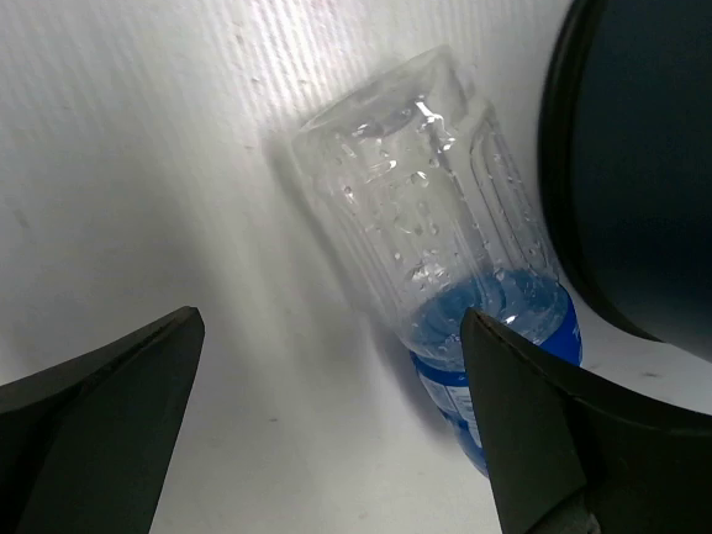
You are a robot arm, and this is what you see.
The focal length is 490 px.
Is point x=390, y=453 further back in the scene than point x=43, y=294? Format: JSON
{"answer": true}
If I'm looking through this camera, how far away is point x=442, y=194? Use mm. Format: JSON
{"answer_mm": 202}
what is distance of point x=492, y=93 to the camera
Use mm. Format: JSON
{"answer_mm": 196}
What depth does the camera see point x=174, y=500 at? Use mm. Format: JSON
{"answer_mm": 209}
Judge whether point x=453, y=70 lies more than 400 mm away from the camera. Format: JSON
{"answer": false}
